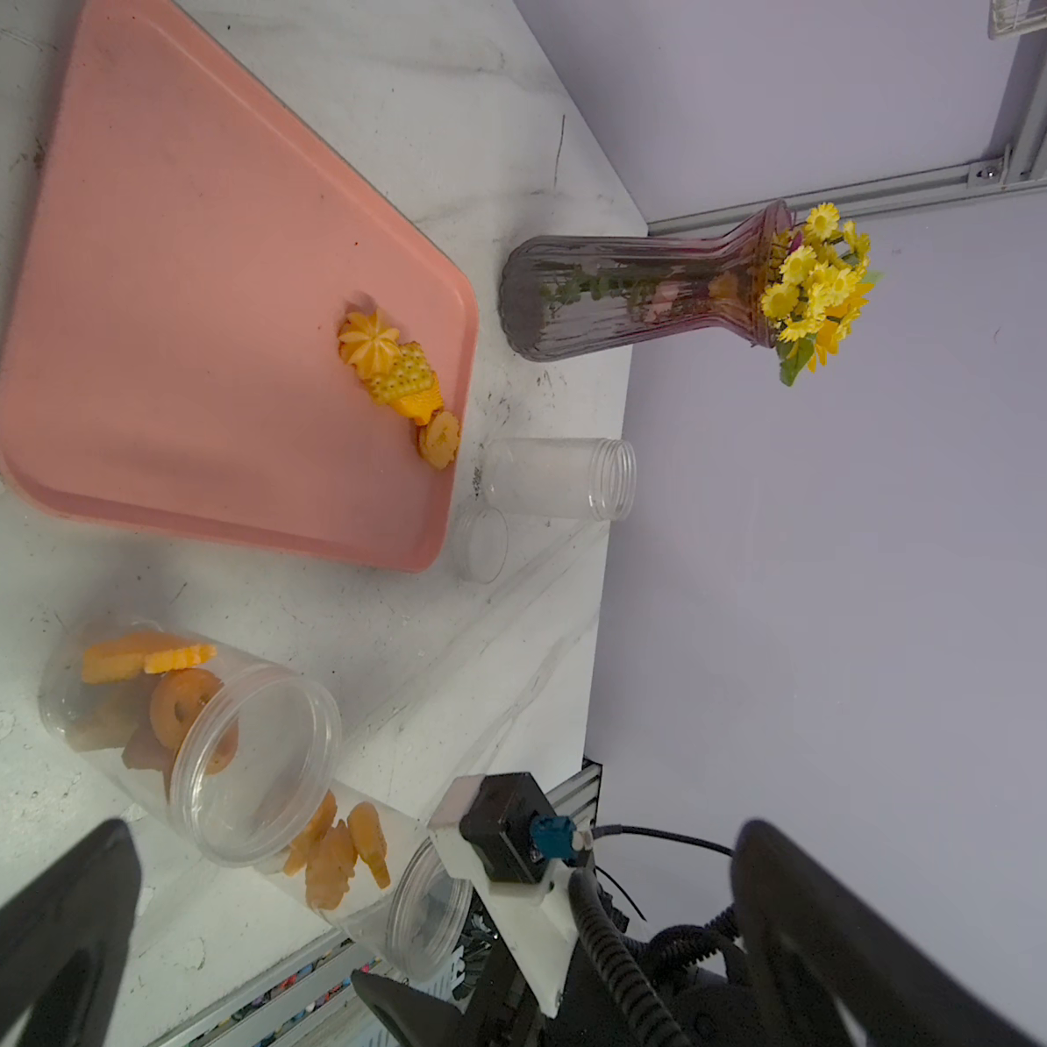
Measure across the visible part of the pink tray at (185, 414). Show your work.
Real span: about 22.2 cm
Edges: (207, 539), (280, 103)
Span in pixels = sqrt((280 - 207)^2 + (539 - 103)^2) = 442 px
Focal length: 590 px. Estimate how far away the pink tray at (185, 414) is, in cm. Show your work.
Distance from the camera = focal length * real span / span in pixels = 590 * 22.2 / 442 = 29.6 cm
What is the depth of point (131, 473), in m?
0.281
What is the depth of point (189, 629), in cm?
31.6
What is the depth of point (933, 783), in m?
0.646
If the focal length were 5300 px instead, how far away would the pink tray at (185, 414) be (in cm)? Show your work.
Distance from the camera = focal length * real span / span in pixels = 5300 * 22.2 / 442 = 266.2 cm
